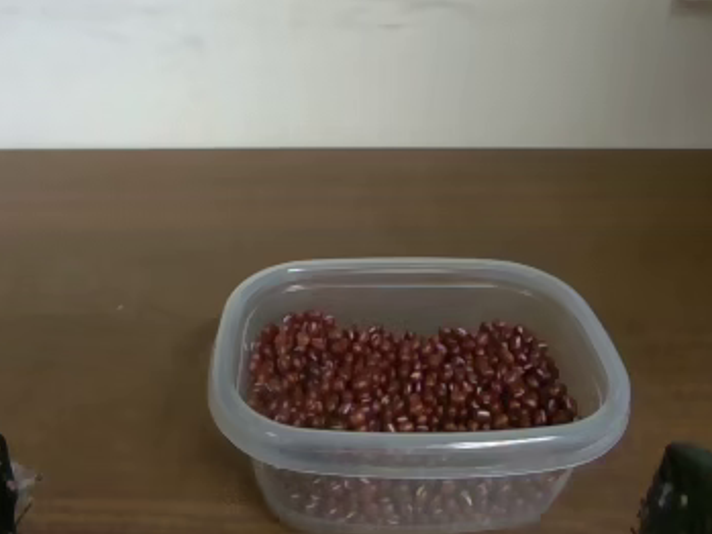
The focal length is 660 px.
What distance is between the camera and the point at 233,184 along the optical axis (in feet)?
1.818

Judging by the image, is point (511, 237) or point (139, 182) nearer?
point (511, 237)

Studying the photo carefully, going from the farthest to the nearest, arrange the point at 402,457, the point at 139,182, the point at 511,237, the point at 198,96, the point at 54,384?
the point at 198,96
the point at 139,182
the point at 511,237
the point at 54,384
the point at 402,457

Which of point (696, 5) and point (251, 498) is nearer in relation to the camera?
point (251, 498)

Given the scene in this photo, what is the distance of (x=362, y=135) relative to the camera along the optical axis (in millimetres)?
622

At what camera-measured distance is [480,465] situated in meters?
0.232

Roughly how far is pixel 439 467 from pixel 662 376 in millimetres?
202

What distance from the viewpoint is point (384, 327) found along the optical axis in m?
0.327

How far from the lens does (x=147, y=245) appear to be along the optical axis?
0.471 metres

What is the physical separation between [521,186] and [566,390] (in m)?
0.314

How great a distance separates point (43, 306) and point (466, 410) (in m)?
0.269

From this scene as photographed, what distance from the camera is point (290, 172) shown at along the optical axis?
57.7 centimetres

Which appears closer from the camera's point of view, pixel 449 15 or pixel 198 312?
pixel 198 312

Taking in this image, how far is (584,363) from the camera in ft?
0.921

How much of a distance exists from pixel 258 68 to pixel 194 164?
0.337 feet

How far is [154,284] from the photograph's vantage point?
430 mm

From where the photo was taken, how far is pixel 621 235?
0.506m

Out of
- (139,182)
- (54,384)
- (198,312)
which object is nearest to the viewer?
(54,384)

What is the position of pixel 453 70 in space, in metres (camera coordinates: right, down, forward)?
(0.088, -0.179, 0.594)

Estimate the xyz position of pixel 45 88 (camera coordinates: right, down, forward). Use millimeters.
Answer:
(-278, -160, 575)

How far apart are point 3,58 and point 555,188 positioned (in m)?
0.494

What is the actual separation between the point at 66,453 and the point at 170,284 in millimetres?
142

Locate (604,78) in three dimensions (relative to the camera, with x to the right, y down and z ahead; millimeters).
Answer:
(230, -175, 609)
